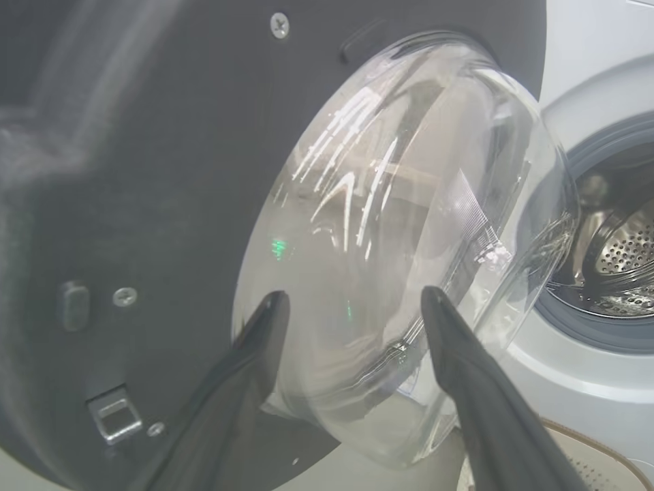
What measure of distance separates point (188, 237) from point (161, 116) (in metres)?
0.036

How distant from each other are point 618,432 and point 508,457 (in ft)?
2.139

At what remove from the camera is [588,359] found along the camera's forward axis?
0.461 m

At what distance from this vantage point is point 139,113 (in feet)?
0.308

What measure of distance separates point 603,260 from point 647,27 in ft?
1.796

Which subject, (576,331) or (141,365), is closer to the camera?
(141,365)

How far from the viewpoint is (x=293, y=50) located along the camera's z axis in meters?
0.115

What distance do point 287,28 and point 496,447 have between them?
0.127 metres

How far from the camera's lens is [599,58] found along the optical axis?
32.9 cm

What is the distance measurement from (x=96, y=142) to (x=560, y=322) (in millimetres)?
569

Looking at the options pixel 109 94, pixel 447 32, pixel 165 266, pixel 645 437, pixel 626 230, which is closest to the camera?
pixel 109 94

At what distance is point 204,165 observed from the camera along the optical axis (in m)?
0.108

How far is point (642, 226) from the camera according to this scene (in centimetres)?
62.0

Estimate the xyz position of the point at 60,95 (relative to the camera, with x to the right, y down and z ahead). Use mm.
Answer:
(-64, -36, 87)

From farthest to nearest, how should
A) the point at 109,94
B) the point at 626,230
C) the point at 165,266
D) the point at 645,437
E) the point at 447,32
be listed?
the point at 626,230
the point at 645,437
the point at 447,32
the point at 165,266
the point at 109,94

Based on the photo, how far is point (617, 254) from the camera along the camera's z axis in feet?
2.171

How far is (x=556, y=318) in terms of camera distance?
46.2cm

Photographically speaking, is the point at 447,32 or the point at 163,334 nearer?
the point at 163,334

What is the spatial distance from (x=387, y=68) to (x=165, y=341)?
0.134 m

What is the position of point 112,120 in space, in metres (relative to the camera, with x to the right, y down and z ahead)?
(-0.054, -0.031, 0.091)

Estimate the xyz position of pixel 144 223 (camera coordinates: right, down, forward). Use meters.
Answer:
(-0.052, -0.006, 0.102)

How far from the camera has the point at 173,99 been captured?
97 mm

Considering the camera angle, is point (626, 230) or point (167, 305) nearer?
point (167, 305)
